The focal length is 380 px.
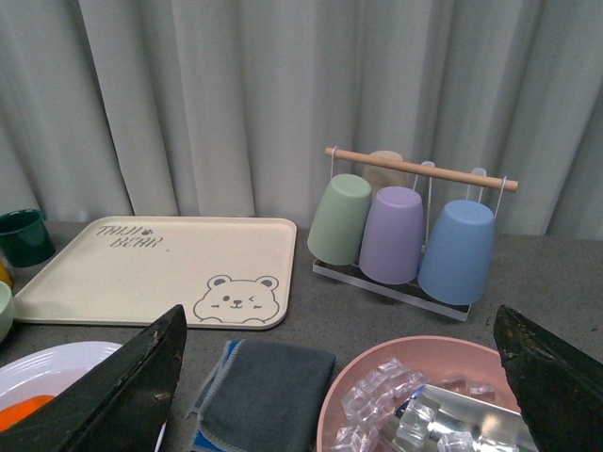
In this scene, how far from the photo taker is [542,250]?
24.78 inches

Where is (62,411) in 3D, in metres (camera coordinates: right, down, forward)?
(-0.041, 0.031, 0.064)

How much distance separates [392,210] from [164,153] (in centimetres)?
42.2

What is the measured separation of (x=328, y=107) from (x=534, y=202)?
1.308ft

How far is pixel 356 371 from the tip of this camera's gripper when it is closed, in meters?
0.235

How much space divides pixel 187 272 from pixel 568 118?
62.8cm

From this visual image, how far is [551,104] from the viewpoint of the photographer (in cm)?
57.4

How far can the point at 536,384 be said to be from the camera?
8.4cm

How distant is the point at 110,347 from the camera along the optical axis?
0.412m

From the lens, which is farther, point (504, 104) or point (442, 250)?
point (504, 104)

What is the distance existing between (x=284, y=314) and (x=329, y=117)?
312 mm

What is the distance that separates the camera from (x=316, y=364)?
15.63 inches

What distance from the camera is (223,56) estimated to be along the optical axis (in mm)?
539

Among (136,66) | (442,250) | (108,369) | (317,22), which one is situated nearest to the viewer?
(108,369)

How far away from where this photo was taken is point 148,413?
0.080 metres

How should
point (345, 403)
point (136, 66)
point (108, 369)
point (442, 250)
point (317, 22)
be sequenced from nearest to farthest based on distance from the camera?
point (108, 369), point (345, 403), point (442, 250), point (317, 22), point (136, 66)

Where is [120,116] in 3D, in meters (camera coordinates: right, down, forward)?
(-0.281, -0.177, 0.577)

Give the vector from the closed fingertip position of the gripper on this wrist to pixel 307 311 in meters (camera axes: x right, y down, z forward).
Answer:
(0.000, 0.086, 0.404)

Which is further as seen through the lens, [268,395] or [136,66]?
[136,66]

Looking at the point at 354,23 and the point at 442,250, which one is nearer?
the point at 442,250

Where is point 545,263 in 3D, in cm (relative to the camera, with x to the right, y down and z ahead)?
(39.1, 5.2, 59.7)

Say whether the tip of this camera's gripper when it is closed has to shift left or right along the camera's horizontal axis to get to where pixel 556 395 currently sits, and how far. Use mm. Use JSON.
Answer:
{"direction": "right", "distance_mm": 46}

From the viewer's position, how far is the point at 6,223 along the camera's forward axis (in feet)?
1.987

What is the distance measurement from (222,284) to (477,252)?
0.343 meters

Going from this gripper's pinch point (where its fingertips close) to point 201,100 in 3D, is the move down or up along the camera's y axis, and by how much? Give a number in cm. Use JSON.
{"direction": "up", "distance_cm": 21.9}

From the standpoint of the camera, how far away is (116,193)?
2.229 feet

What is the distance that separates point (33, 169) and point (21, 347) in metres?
0.375
